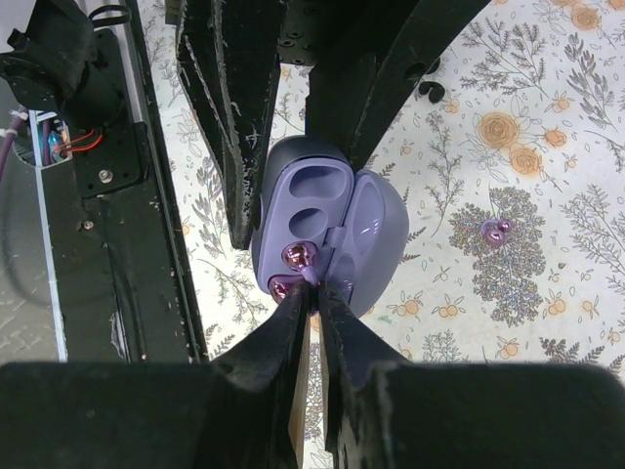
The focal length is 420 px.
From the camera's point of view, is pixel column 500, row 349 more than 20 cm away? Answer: Yep
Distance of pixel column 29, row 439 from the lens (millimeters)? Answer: About 30 mm
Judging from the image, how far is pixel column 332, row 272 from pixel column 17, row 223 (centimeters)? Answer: About 44.2 cm
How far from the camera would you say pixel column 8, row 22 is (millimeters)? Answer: About 312 mm
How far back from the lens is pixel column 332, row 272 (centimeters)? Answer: About 15.2 cm
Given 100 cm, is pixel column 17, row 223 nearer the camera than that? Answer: Yep
